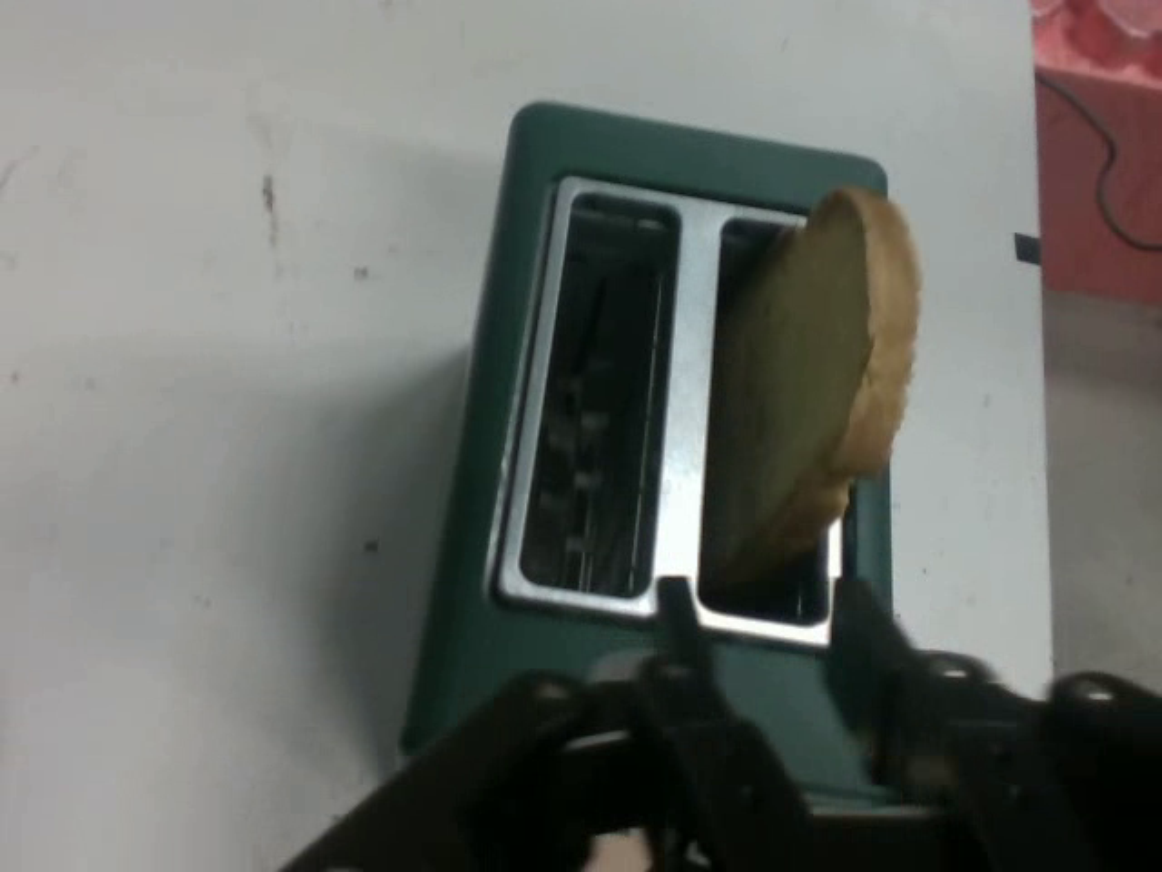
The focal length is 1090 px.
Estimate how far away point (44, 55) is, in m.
0.540
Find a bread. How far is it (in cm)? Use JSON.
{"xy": [808, 389], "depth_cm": 29.6}
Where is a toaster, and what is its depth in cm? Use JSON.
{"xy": [463, 547], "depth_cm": 28.7}
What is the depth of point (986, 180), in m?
0.596
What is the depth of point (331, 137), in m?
0.545
